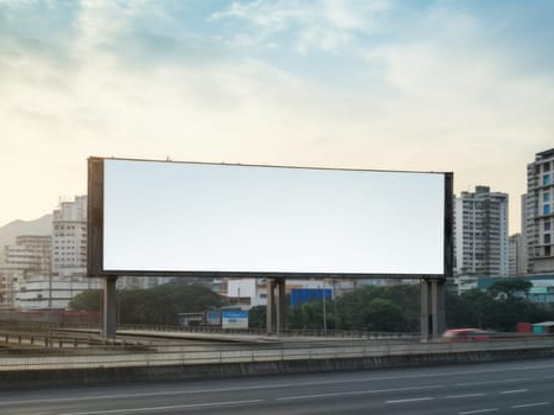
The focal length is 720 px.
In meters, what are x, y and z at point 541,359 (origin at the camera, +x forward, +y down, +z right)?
(41.91, 8.67, 14.99)

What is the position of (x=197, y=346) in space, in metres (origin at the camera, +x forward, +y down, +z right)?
(57.72, 11.28, -6.43)

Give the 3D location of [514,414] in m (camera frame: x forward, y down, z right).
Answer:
(20.20, 5.69, 6.50)

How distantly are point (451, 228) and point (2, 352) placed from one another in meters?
32.7

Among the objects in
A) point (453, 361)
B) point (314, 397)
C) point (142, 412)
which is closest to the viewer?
point (142, 412)

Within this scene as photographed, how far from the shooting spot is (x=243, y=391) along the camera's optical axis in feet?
82.5

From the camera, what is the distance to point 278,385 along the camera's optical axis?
27.3 m

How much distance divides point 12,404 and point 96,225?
24125mm

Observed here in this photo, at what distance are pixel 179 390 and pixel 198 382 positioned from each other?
11.3ft

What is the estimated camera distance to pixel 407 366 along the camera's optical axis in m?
36.5

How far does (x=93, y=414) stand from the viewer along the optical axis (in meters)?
19.4

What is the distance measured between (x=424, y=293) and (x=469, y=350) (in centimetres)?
1159

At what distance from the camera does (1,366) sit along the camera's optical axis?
30.8 meters

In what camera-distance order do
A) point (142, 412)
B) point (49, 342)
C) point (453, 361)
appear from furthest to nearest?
point (49, 342), point (453, 361), point (142, 412)

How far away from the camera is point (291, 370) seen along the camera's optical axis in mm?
32557

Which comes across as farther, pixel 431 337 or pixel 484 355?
pixel 431 337

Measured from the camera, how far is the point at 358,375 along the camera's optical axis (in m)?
32.2

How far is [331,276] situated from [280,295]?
1176 cm

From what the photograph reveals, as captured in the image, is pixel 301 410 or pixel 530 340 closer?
pixel 301 410

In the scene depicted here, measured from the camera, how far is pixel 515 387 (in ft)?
88.3

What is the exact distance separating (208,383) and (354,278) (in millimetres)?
23580

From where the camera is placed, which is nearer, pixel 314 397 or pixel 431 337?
pixel 314 397

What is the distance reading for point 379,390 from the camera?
84.7ft
